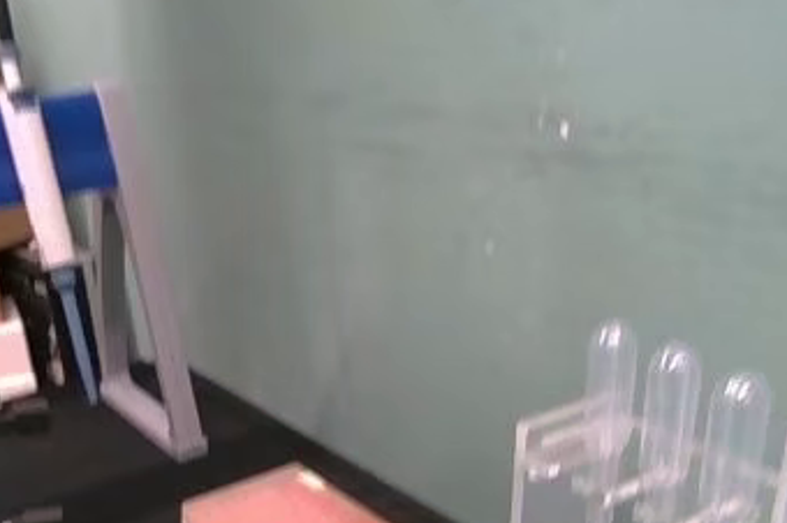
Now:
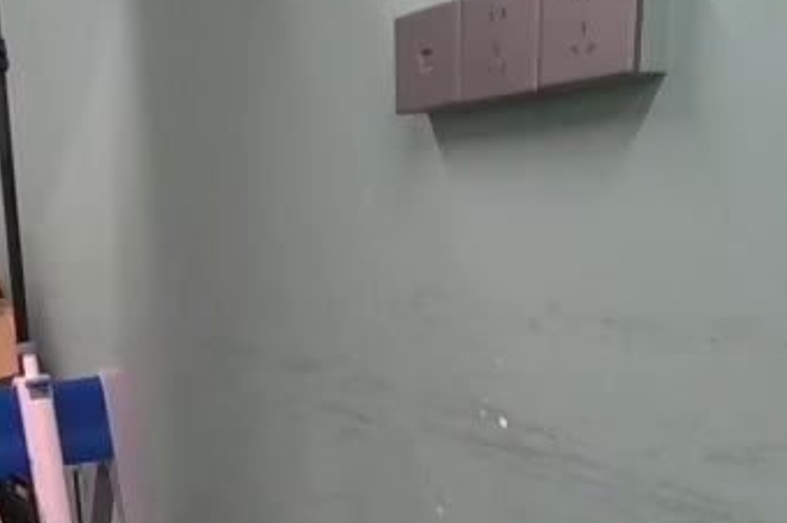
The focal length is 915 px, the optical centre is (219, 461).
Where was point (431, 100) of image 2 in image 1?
out of view
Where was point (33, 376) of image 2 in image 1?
[15, 85]
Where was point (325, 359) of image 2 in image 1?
[355, 88]
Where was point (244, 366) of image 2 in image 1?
[264, 113]
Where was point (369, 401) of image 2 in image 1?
[406, 129]
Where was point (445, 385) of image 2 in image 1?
[495, 94]
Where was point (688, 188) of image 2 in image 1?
out of view
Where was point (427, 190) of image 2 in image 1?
out of view
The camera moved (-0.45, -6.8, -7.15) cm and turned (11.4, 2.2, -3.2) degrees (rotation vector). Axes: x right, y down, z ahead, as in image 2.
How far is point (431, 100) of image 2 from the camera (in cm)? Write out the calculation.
Same point in image 1: out of view, so can't triangulate
Depth ~ 82.6 cm
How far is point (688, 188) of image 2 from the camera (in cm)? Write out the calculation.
Same point in image 1: out of view, so can't triangulate
Depth ~ 66.5 cm
